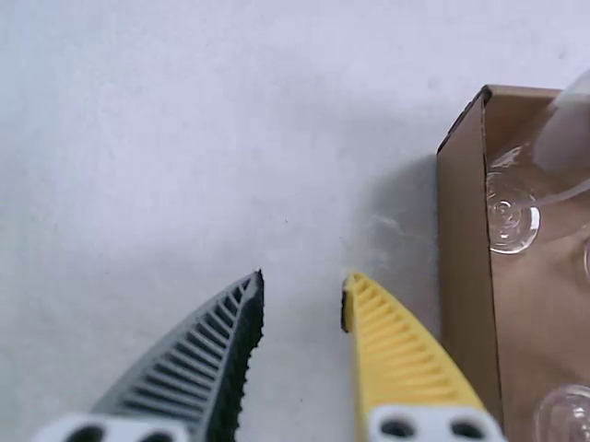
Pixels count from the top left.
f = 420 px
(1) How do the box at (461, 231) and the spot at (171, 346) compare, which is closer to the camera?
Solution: The spot at (171, 346).
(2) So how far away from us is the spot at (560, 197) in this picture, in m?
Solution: Around 0.200 metres.
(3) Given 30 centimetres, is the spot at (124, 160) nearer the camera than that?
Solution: Yes.
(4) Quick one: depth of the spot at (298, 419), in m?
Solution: Around 0.163 metres.
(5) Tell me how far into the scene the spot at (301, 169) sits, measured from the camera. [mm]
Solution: Around 201 millimetres.
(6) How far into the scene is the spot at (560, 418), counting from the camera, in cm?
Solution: Around 16.6 centimetres.
